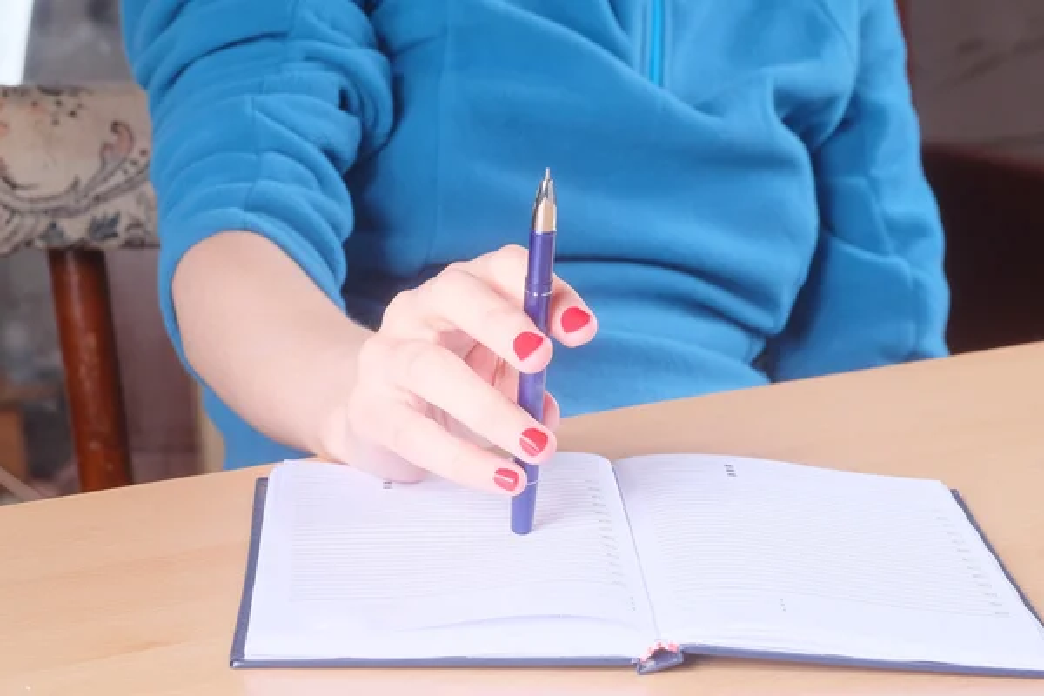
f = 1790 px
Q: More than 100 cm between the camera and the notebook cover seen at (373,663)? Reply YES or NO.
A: NO
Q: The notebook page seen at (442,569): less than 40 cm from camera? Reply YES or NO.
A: NO
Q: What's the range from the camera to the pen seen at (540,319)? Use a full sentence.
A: The depth of the pen seen at (540,319) is 66.6 cm.
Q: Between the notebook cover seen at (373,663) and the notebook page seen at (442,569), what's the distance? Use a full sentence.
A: The straight-line distance between the notebook cover seen at (373,663) and the notebook page seen at (442,569) is 5.6 cm.
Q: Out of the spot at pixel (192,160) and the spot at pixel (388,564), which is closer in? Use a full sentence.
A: When the spot at pixel (192,160) and the spot at pixel (388,564) are compared by distance to the camera, the closer is the spot at pixel (388,564).
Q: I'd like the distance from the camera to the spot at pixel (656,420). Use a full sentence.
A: From the viewpoint of this photo, the spot at pixel (656,420) is 82.3 cm away.
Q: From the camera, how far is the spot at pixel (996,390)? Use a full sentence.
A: From the lens, the spot at pixel (996,390) is about 86.7 cm away.
